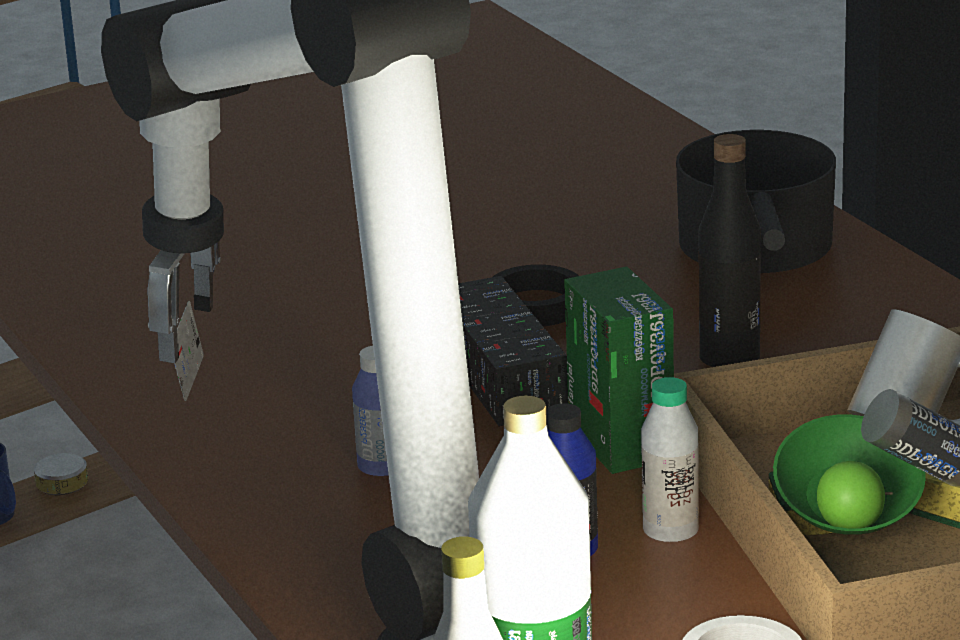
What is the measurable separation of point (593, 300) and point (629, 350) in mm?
58

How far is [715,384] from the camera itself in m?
2.475

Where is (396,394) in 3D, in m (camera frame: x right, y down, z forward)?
(-0.063, 0.057, 2.041)

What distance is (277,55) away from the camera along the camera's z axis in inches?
80.67

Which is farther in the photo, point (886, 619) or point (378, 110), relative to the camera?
point (886, 619)

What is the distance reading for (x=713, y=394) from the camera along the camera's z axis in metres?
2.479

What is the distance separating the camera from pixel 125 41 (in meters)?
2.234

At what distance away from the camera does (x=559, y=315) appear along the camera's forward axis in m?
2.740

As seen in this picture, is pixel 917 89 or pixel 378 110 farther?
pixel 917 89

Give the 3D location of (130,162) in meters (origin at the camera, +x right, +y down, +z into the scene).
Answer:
(-0.414, -0.186, 3.177)

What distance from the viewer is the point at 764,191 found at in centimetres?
278.8

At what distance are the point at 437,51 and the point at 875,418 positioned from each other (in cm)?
55.5

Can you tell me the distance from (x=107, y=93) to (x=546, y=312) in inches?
34.98

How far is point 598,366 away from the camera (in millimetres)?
2436

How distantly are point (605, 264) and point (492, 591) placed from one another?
95.6 centimetres

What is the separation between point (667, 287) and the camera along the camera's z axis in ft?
9.220

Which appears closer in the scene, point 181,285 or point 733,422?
point 733,422

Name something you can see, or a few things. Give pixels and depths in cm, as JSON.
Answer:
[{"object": "card", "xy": [188, 351], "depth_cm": 243.4}, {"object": "box", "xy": [508, 348], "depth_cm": 255.9}]
